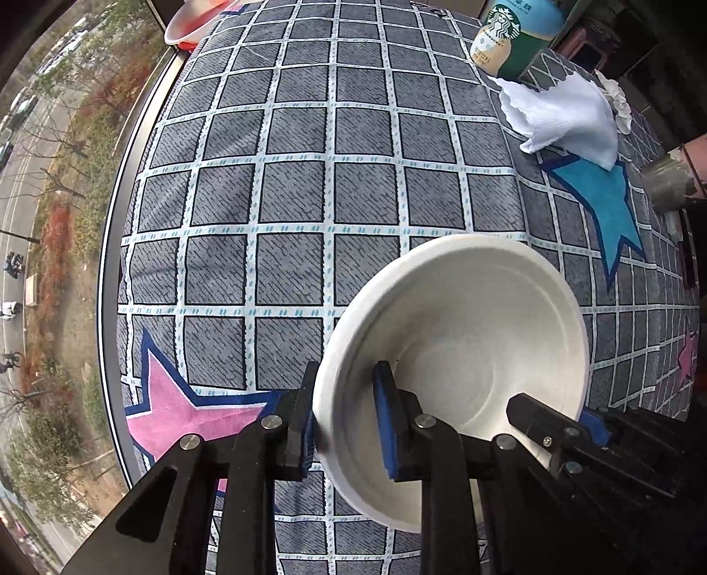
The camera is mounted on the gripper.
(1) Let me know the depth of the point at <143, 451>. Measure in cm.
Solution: 10.9 cm
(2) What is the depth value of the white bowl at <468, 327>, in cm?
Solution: 12.3 cm
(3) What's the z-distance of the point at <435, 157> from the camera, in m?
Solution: 0.130 m
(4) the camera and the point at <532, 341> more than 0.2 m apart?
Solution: No
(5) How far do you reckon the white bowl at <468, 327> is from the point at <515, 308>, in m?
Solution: 0.026 m
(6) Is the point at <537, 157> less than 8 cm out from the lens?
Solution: No
